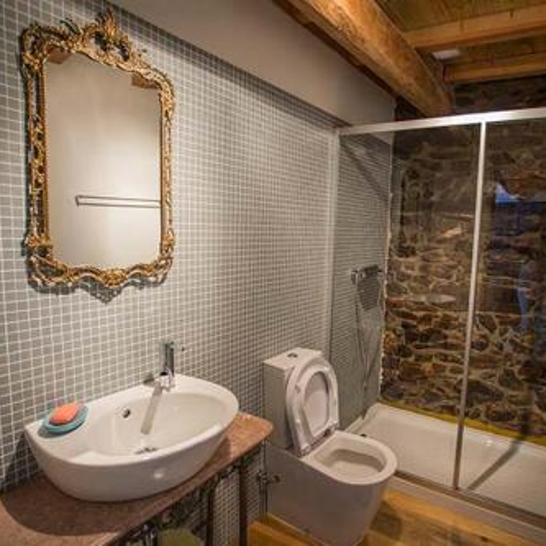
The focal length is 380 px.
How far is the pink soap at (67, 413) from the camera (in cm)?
108.1
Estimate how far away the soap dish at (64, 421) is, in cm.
106.2
